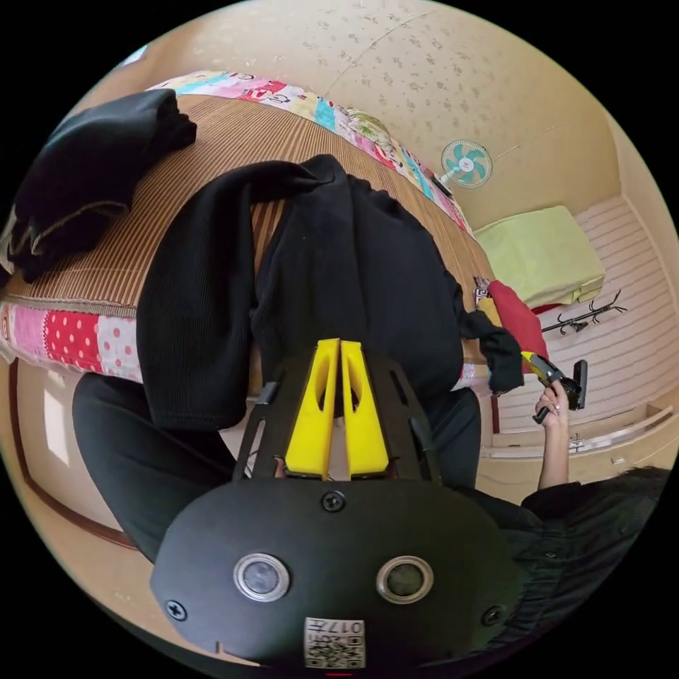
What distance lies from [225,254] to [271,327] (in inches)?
4.57

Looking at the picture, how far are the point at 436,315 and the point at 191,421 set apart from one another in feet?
1.652

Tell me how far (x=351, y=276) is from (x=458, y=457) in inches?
21.65

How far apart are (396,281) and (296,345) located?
274mm

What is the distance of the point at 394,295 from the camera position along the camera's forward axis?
0.392 meters

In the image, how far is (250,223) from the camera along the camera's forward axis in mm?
229

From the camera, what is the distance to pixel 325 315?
284 mm

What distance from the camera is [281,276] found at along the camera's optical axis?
9.88 inches

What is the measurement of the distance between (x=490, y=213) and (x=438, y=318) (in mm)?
2663

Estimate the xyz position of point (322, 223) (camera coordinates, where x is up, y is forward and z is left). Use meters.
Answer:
(0.229, 0.335, 0.041)

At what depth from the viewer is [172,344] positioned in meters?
0.175

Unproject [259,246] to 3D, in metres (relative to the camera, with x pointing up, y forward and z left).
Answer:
(0.156, 0.276, 0.133)

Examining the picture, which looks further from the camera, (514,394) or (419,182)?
(514,394)

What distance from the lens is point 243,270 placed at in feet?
0.748

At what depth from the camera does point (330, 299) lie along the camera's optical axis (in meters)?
0.300

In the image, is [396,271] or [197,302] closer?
[197,302]

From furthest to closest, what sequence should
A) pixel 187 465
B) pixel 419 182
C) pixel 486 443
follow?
pixel 486 443, pixel 419 182, pixel 187 465

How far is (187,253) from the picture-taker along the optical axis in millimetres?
177

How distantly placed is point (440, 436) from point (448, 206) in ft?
5.170

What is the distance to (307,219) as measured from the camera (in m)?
0.321

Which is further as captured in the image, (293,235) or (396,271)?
(396,271)

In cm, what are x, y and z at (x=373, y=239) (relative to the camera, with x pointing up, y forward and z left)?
(23.7, 40.9, -6.6)

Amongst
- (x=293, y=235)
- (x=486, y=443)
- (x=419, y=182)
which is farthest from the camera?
(x=486, y=443)
